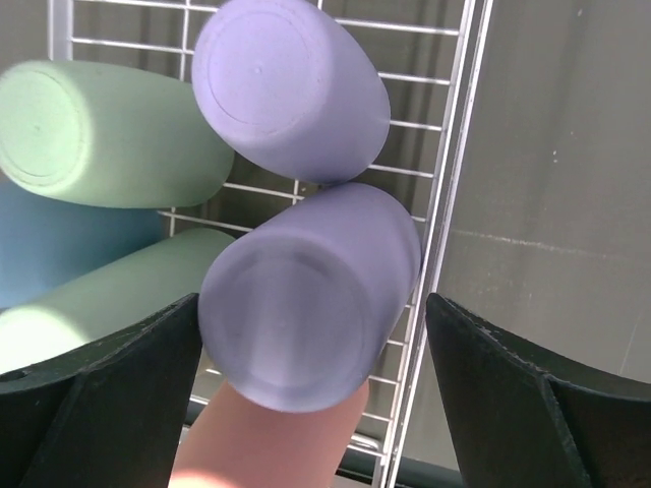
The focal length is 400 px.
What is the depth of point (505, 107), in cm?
25.6
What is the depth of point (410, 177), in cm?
27.5
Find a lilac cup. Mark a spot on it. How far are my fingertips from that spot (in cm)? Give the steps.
Where the fingertips would meet: pixel (315, 301), depth ≈ 14.9 cm
Lilac cup: pixel (303, 299), depth ≈ 11.7 cm
Forward = object depth - fingertip depth = 11.7 - 14.9 = -3.2 cm
Right of the fingertips ≈ -0.3 cm
Down from the fingertips ≈ -0.5 cm
Straight-line distance = √(forward² + right² + down²) = √((-3.2)² + (-0.3)² + (-0.5)²) = 3.3 cm
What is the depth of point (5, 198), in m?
0.186
